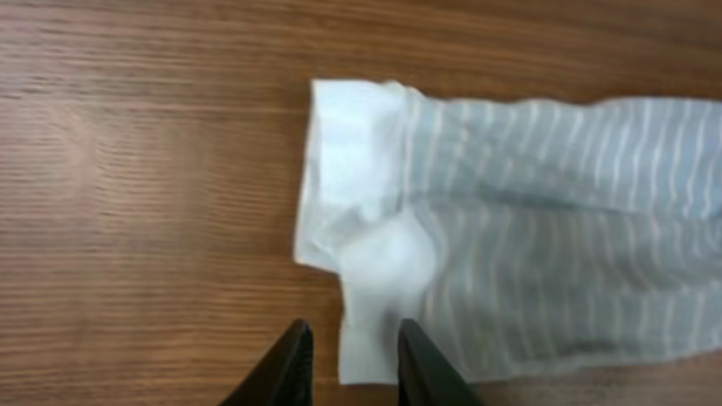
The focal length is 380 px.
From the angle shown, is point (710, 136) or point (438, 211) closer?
point (438, 211)

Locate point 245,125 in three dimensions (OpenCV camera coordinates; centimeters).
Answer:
(-4.3, -2.9, 14.1)

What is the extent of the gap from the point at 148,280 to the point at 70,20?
0.311 ft

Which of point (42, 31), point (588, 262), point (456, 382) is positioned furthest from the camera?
point (588, 262)

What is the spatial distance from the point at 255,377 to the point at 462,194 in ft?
0.360

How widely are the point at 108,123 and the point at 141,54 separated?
27 mm

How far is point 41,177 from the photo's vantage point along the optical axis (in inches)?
5.17

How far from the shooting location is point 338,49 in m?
0.145

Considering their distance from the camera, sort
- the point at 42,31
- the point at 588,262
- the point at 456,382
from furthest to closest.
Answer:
the point at 588,262
the point at 42,31
the point at 456,382

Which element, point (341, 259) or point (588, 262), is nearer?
point (341, 259)

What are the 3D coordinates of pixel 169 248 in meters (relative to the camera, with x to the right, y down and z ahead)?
(-0.072, 0.017, 0.140)

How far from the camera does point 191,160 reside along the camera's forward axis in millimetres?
139

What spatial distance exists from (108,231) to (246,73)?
0.251 ft

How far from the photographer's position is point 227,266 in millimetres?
144

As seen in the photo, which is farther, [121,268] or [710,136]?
[710,136]

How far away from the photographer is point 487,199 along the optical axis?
153 millimetres

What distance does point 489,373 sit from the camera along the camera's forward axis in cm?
16.0

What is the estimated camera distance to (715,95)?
17.4 cm

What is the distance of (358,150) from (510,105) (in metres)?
0.068

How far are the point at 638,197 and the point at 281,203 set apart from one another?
0.154 meters

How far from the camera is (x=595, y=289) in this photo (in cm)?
16.2

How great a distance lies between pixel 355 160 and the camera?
0.137m

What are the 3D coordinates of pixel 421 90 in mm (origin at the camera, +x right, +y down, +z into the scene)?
(24, -45, 151)
